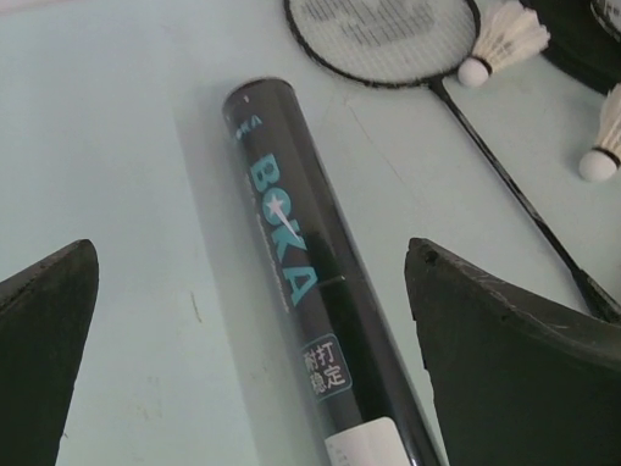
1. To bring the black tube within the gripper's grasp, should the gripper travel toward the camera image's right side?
Yes
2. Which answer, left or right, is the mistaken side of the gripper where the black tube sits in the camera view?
Left
